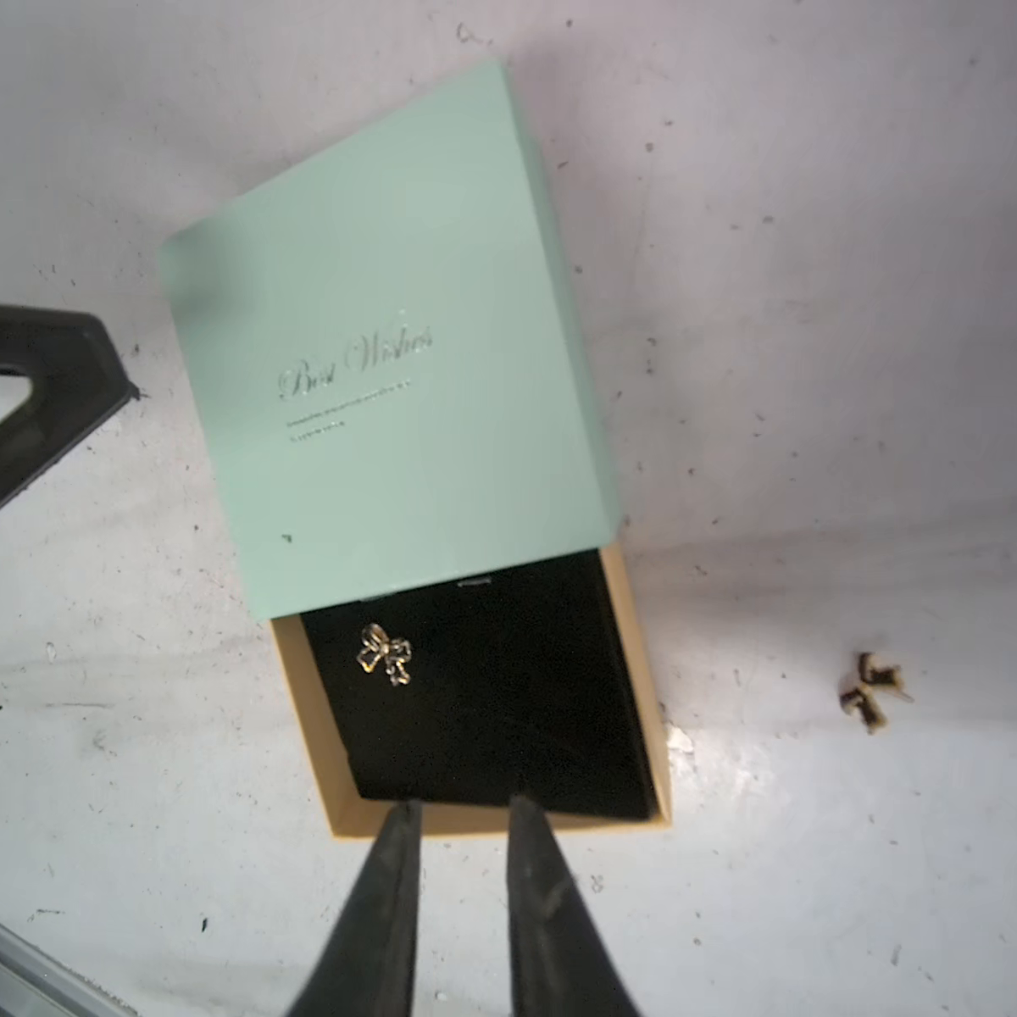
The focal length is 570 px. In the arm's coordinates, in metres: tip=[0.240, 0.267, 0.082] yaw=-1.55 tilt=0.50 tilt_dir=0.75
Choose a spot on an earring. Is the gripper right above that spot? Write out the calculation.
Earring: pixel (382, 647)
Spot straight below the gripper: (539, 715)
Gap right in the picture: about -0.043 m
Gap up in the picture: about 0.011 m
Picture right, in the arm's axes = (cos(yaw), sin(yaw)) = (cos(-1.55), sin(-1.55)) = (0.021, -1.000)
Picture up, in the arm's axes = (-sin(yaw), cos(yaw)) = (1.000, 0.021)
Move = gap right * picture right + gap up * picture up = -0.043 * (0.021, -1.000) + 0.011 * (1.000, 0.021) = (0.010, 0.043) m
Target = tip + move = (0.240, 0.267) + (0.010, 0.043) = (0.250, 0.310) m
Distance to move = sqrt(0.010^2 + 0.043^2) = 0.044 m
Lined up (within 0.02 m)? 0.044 >= 0.02, so no
